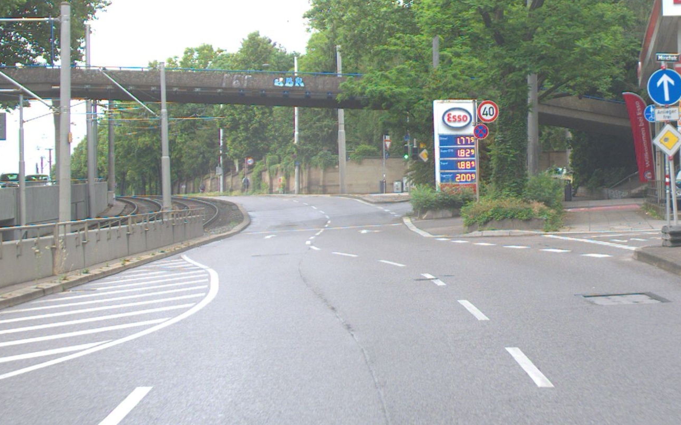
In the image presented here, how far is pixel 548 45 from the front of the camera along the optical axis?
47.4 m

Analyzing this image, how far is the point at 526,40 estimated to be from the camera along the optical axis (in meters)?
48.5

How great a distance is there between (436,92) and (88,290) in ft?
164

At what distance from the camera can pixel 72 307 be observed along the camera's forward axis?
22805mm

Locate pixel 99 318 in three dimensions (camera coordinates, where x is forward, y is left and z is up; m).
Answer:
(20.75, 2.77, -1.21)

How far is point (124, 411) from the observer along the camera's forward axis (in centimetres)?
1218

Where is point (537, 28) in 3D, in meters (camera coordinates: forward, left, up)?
(49.40, -5.41, 5.05)

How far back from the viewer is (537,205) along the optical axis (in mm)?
45714

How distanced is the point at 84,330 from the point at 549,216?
27.4 meters

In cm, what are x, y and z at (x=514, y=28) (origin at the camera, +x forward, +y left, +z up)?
(4811, -466, 492)

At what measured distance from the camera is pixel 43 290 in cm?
2550

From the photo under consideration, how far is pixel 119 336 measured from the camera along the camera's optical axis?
18.4 meters

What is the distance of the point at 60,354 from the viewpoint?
16.6 meters

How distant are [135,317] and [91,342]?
10.4 feet

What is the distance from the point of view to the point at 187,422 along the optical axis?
1161 cm

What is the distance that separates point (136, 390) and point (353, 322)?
20.1 ft
